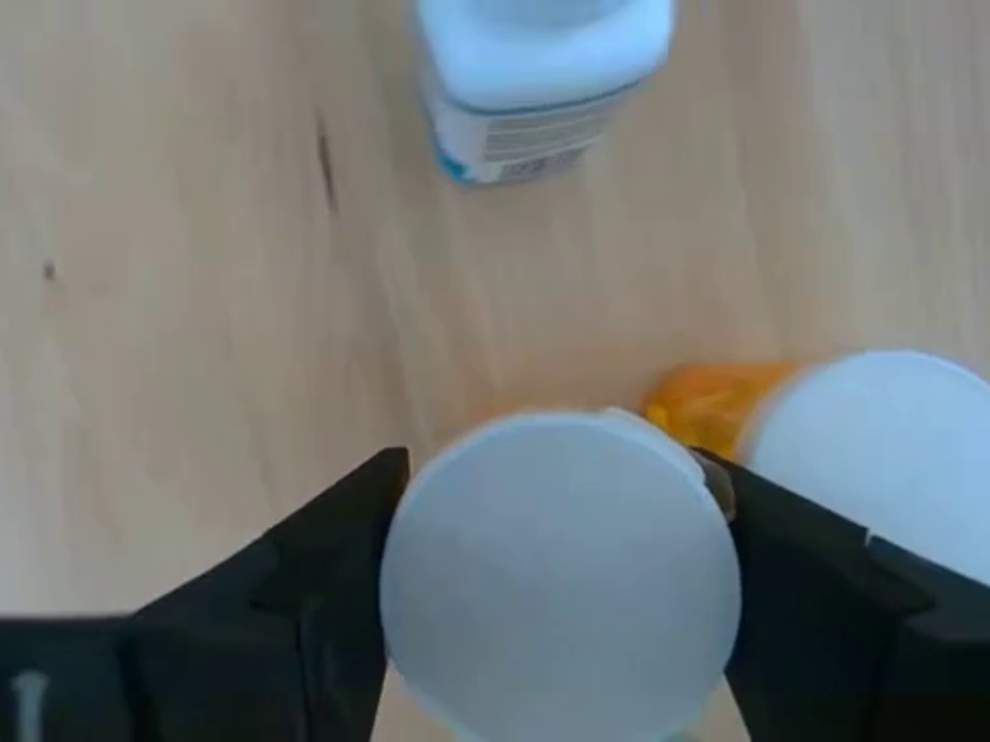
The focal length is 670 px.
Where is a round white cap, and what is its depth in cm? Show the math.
Location: (559, 584)
Opposite edges: (382, 577), (739, 577)
Span in the image = 739 - 382 = 357 px
True span ~ 4.3 cm
Depth = focal length * true span / span in the image = 670 * 4.3 / 357 = 8.1 cm
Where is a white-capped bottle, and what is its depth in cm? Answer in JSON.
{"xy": [537, 62], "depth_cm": 9.5}
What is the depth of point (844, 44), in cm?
16.1
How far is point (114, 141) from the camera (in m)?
0.197
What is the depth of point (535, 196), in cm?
15.8
